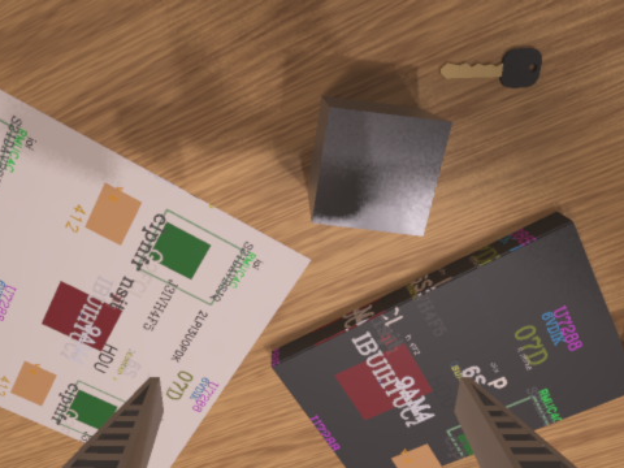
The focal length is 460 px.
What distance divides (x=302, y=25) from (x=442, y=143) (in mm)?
92

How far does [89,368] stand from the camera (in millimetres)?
295

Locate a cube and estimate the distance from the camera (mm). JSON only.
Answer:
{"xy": [375, 165], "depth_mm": 200}

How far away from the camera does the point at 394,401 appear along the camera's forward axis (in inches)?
11.62

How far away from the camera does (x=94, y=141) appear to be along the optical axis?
0.24 metres

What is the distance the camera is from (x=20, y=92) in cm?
22.9

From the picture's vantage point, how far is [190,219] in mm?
259

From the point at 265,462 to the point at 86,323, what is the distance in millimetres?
164

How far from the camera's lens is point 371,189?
0.20 meters

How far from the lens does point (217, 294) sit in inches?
10.96

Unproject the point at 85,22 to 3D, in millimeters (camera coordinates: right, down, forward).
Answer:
(-113, -105, 218)

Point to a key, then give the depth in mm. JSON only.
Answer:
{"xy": [506, 70], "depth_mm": 235}

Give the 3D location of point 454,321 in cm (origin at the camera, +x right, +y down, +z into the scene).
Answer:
(8.3, 5.1, 27.5)

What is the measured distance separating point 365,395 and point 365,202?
0.15 metres

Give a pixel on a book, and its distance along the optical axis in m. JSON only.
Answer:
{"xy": [450, 329], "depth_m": 0.276}

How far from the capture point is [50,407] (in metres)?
0.31

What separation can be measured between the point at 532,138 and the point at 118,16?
8.74 inches
